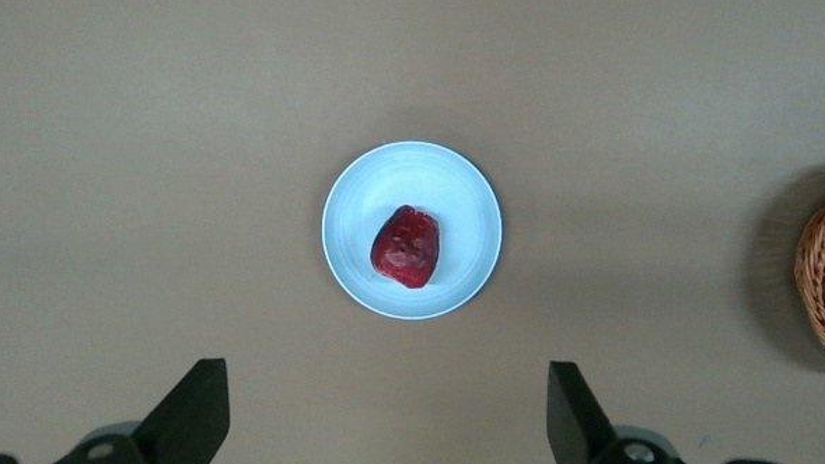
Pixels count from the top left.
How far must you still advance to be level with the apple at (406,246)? Around 37.6cm
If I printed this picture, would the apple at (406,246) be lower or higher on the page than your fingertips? Higher
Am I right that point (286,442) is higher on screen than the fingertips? Nope
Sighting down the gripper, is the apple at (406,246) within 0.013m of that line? Nope
